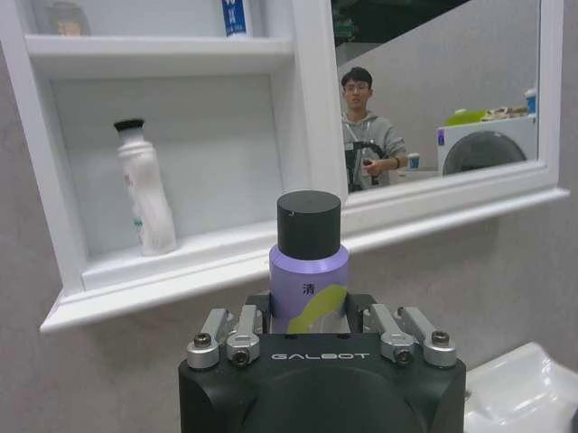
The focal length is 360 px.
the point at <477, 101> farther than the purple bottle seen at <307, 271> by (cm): 38.3
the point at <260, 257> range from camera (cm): 41.4
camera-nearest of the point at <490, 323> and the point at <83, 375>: point at <83, 375>
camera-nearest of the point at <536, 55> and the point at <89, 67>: point at <89, 67>
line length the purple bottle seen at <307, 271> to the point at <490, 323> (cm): 76.3
